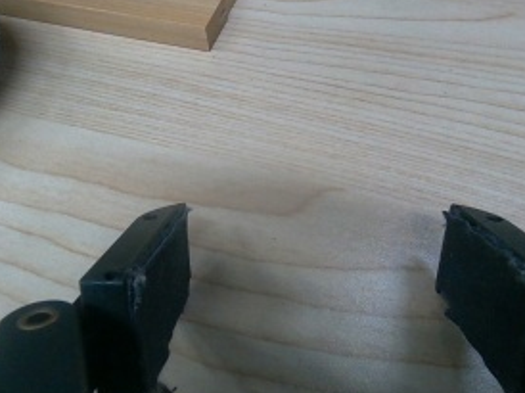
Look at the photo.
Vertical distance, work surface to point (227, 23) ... 0.0 centimetres
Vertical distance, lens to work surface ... 10.3 centimetres
